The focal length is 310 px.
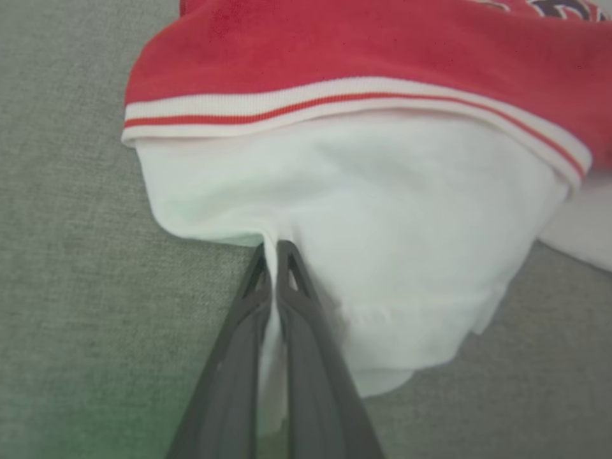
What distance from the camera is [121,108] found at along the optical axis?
114 millimetres

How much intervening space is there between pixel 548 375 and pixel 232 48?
6.76 inches

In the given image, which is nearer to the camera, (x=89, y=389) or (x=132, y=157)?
(x=89, y=389)

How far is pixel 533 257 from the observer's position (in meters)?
0.141

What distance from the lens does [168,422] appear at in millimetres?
78

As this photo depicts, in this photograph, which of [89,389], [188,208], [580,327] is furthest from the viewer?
[580,327]

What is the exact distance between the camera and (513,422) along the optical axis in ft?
0.349

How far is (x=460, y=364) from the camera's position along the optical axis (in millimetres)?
110

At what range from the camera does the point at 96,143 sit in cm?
10.4

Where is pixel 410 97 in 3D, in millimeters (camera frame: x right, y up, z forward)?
(35, 45, 110)

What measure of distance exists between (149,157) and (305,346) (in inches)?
3.39

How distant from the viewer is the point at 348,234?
10.2 centimetres

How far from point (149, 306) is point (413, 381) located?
0.089 meters

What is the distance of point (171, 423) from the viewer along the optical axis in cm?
7.8

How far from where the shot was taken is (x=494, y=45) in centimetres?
12.5

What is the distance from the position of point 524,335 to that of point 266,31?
6.01 inches

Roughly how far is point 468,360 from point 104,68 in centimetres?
18.2

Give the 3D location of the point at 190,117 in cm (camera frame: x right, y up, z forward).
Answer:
(-4.2, 4.1, 10.9)

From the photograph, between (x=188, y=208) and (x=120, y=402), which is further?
(x=188, y=208)

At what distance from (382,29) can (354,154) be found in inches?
1.99

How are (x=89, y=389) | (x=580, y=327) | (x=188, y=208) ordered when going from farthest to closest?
(x=580, y=327) → (x=188, y=208) → (x=89, y=389)

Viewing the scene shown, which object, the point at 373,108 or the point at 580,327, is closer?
the point at 373,108

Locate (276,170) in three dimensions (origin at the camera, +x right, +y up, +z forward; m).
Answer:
(-0.010, 0.020, 0.102)
